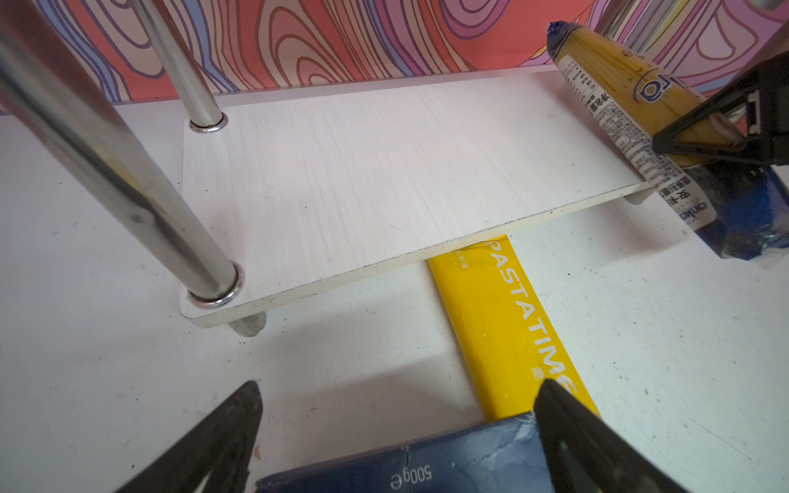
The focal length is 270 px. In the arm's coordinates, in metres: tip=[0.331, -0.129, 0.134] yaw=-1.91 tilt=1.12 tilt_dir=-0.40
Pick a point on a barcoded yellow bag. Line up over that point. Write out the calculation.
Barcoded yellow bag: pixel (511, 344)
Spot straight below the gripper: (373, 432)
Gap right in the picture ≈ 0.098 m
Gap up in the picture ≈ 0.049 m
Picture right, in the arm's axes = (cos(yaw), sin(yaw)) = (cos(-1.91), sin(-1.91)) = (-0.333, -0.943)
Picture up, in the arm's axes = (-sin(yaw), cos(yaw)) = (0.943, -0.333)
Move = gap right × picture right + gap up × picture up = 0.098 × (-0.333, -0.943) + 0.049 × (0.943, -0.333) = (0.014, -0.109) m
New position = tip + move = (0.331, -0.129) + (0.014, -0.109) = (0.345, -0.238) m
Length of the move = √(0.014² + (-0.109)²) = 0.110 m
Lined up already (within 0.02 m)? 0.110 ≥ 0.02, so no
